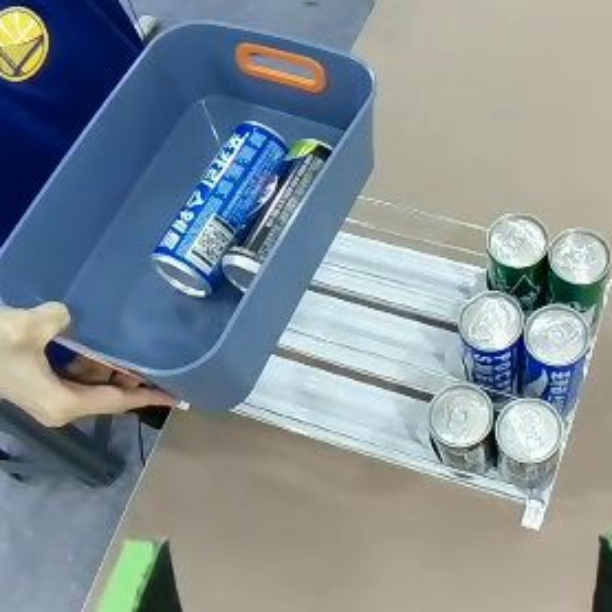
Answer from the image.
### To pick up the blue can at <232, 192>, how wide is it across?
0.045 metres

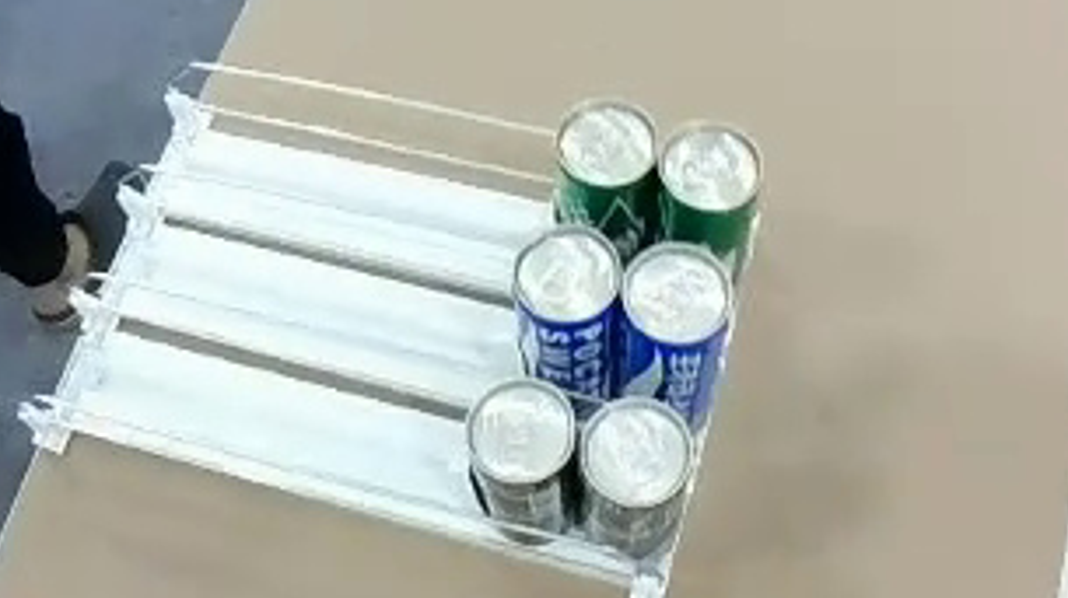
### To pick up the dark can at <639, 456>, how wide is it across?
0.048 metres

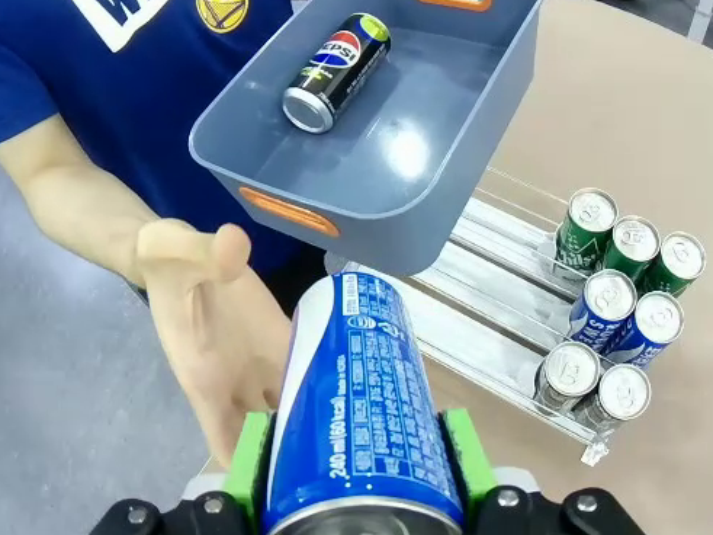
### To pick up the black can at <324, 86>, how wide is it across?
0.051 metres

